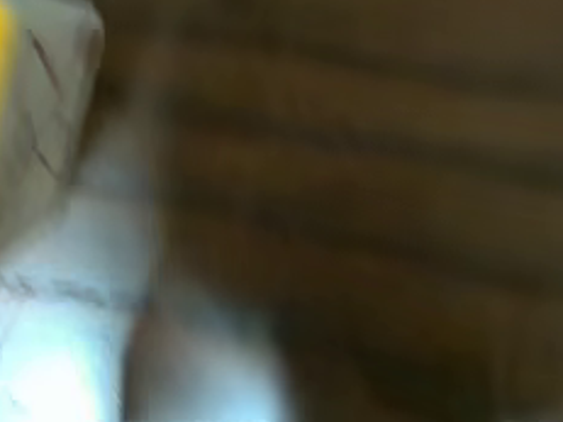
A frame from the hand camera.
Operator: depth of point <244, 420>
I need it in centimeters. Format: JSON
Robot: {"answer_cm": 10.9}
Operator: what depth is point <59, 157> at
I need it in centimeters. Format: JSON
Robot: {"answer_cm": 9.7}
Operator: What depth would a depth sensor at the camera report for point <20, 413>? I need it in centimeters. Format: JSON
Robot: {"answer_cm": 10.9}
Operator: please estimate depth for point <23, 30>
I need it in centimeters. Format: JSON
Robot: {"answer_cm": 7.3}
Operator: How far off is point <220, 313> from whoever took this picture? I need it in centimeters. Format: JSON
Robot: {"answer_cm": 10.6}
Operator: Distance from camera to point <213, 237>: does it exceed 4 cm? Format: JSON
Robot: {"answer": true}
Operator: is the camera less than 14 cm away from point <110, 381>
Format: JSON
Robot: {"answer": true}
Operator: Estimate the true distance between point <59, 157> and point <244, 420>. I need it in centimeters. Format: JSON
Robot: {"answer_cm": 4.3}
